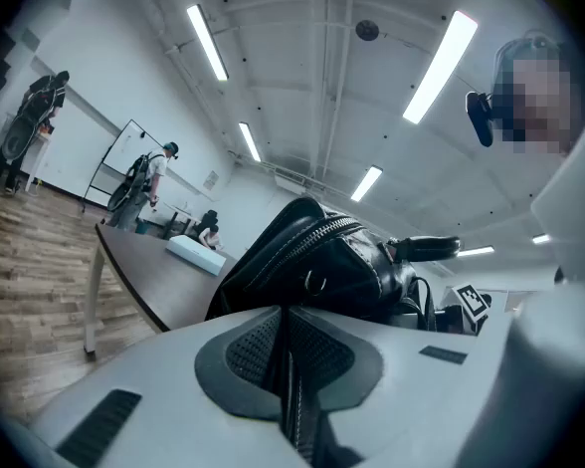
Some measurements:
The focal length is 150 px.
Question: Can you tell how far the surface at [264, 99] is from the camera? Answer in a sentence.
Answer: The picture puts the surface at [264, 99] at a depth of 7.7 ft.

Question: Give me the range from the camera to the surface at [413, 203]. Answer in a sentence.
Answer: The distance from the camera to the surface at [413, 203] is 10.8 ft.

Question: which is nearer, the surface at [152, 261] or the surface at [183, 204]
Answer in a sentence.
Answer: Of the surface at [152, 261] and the surface at [183, 204], the camera is closer to the surface at [152, 261].

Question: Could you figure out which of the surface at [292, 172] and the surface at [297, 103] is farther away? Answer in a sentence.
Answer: Between the surface at [292, 172] and the surface at [297, 103], the greater distance from the camera belongs to the surface at [292, 172].

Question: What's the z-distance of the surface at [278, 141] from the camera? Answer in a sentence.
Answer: The z-distance from the camera to the surface at [278, 141] is 11.6 ft.

